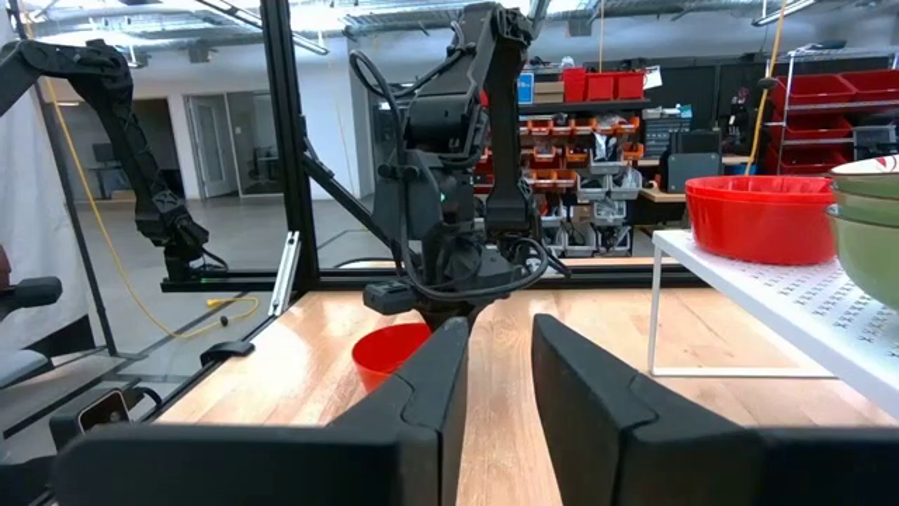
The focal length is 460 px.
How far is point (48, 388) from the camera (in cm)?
203.9
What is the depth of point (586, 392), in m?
0.071
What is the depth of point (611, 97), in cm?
211.2
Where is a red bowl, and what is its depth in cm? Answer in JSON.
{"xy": [760, 231], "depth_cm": 32.8}
